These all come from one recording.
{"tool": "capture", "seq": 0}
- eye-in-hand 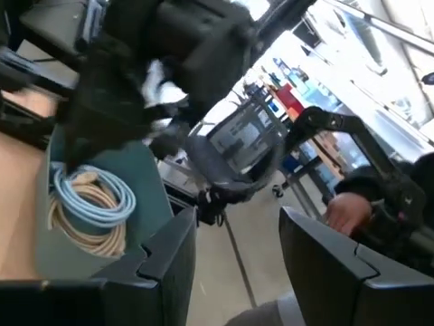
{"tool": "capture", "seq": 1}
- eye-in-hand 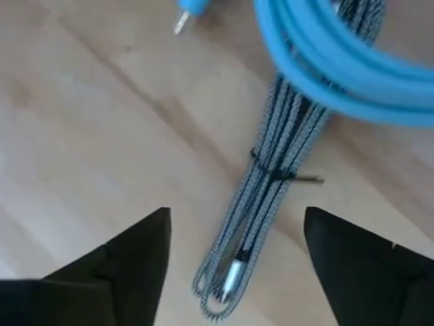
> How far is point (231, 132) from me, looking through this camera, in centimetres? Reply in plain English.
Seen from the camera, point (231, 132) lies at a depth of 14.3 cm.
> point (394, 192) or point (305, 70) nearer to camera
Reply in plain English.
Of point (394, 192) and point (305, 70), the shallower in depth is point (305, 70).
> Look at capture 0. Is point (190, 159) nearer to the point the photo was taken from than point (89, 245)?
No
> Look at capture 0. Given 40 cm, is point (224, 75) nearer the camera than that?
Yes
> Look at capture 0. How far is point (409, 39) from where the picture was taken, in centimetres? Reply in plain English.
From the lens, point (409, 39) is about 291.8 cm away.
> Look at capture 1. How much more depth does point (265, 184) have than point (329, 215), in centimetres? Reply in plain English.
Point (265, 184) is farther from the camera than point (329, 215) by 3.7 cm.
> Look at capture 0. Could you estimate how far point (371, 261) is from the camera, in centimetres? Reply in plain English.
The estimated depth of point (371, 261) from the camera is 6.5 cm.
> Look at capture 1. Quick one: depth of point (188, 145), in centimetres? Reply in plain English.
Point (188, 145) lies at roughly 15.2 cm from the camera.
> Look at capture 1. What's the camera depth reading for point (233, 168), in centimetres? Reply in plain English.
From the lens, point (233, 168) is about 14.8 cm away.
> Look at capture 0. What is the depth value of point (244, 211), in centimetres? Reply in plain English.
Seen from the camera, point (244, 211) lies at a depth of 336.4 cm.
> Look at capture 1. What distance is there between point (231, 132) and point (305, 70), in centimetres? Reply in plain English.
The actual distance between point (231, 132) and point (305, 70) is close to 5.0 cm.
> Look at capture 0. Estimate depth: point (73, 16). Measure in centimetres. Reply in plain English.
Measured from the camera, point (73, 16) is 89.7 cm away.
